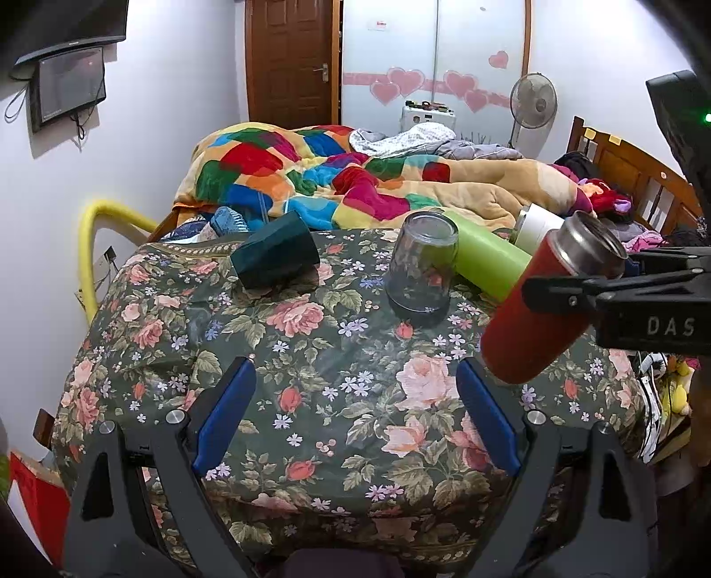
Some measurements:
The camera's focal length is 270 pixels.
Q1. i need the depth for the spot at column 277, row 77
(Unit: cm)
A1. About 201 cm.

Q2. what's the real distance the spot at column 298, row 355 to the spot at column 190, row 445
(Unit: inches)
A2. About 7 in.

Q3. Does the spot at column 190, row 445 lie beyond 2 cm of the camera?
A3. Yes.

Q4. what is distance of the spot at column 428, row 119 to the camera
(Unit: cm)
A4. About 156 cm.

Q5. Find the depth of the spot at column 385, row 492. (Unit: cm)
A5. About 16 cm.

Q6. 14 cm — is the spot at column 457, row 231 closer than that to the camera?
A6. No.

